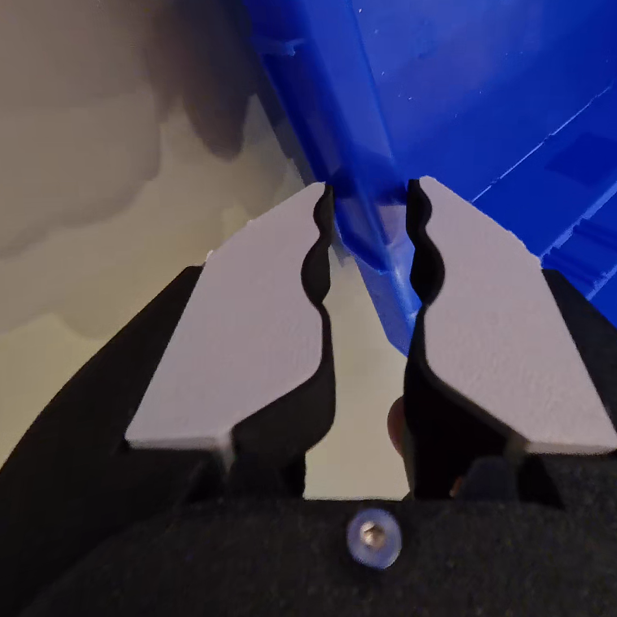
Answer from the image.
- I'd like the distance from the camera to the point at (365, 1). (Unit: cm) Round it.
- 14 cm
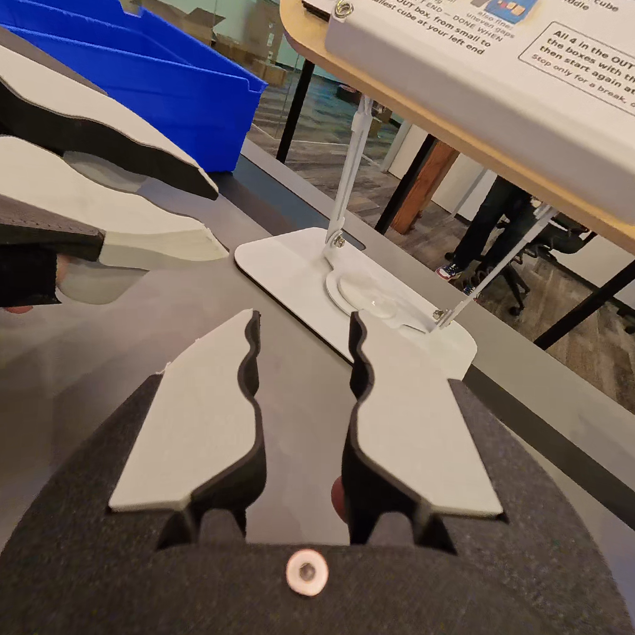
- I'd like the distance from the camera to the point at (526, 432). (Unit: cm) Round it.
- 28 cm
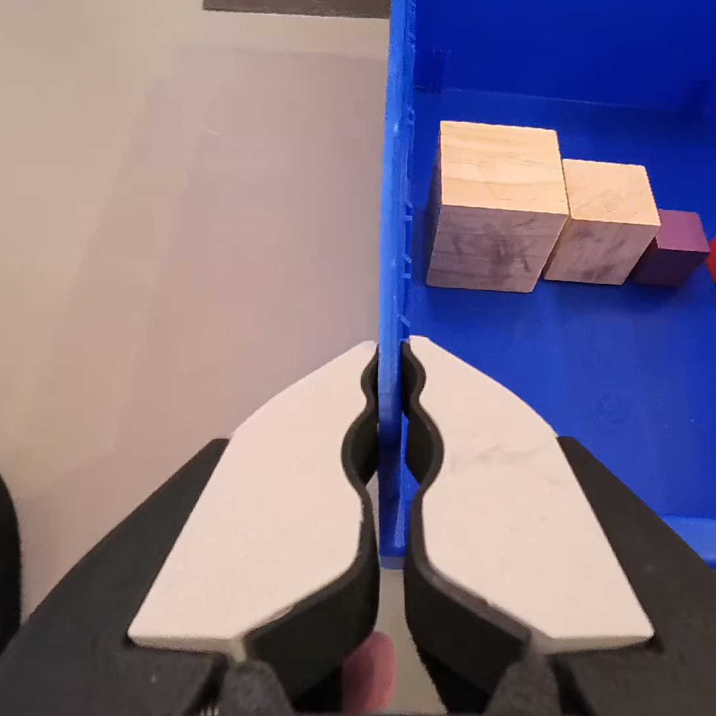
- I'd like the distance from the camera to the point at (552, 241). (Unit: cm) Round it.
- 22 cm
